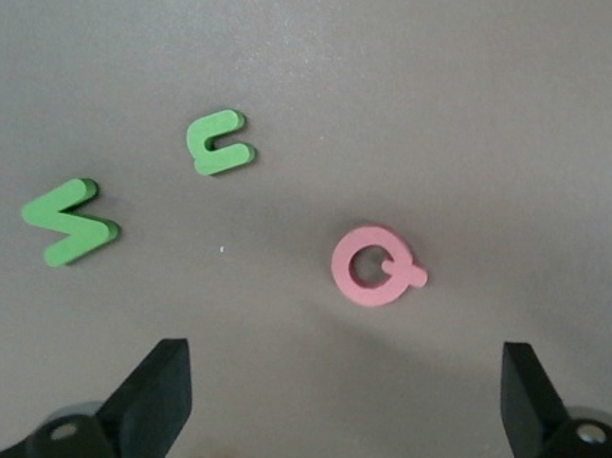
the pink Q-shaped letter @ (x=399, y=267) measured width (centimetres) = 3.3
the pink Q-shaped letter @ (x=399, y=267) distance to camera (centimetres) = 22.5
